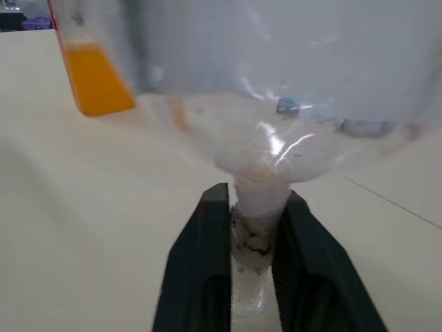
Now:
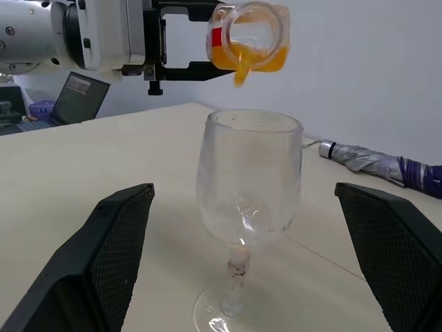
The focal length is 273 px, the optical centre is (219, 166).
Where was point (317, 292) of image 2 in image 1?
[413, 276]
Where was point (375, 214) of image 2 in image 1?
on the gripper
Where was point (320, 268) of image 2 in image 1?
[410, 228]
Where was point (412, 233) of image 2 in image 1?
on the gripper
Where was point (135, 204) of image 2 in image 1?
on the gripper
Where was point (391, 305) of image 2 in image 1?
on the gripper
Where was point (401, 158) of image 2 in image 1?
out of view
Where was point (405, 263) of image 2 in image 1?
on the gripper
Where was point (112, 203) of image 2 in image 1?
on the gripper
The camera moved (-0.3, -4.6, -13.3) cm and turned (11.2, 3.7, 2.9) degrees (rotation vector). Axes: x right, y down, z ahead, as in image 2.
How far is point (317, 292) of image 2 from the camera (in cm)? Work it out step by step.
Match in image 1: (413, 276)
Lens distortion: small
Without the rotation = (413, 276) rotated by (-11.2, -3.7, -2.9) degrees = (412, 327)
Parallax in x = 412 - 317 = 95 px
Pixels from centre = 412 - 219 = 193 px
Depth = (focal length · move right - pixels from centre · move ahead) / parallax = (273 · (-0.3) - 193 · (-13.3)) / 95 = (-81.9 - (-2566.9)) / 95 = 2485 / 95 = 26.2 cm
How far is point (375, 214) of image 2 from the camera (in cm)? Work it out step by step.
Match in image 1: it moves with the camera, so can't triangulate
Depth by eye ≈ 8.0 cm
